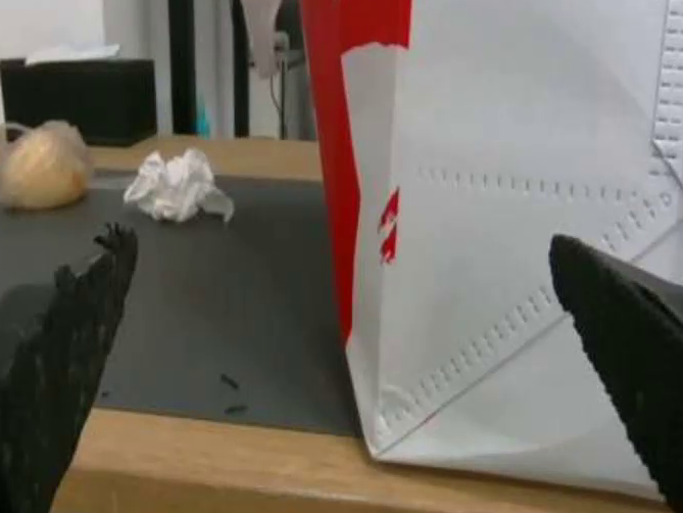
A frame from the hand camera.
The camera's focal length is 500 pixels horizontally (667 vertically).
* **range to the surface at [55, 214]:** 478 millimeters
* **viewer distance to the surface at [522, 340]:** 212 millimeters
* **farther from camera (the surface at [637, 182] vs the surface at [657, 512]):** the surface at [657, 512]
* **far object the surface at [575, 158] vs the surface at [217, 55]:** the surface at [217, 55]
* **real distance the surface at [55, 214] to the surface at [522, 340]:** 453 millimeters
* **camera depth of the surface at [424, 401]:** 226 millimeters
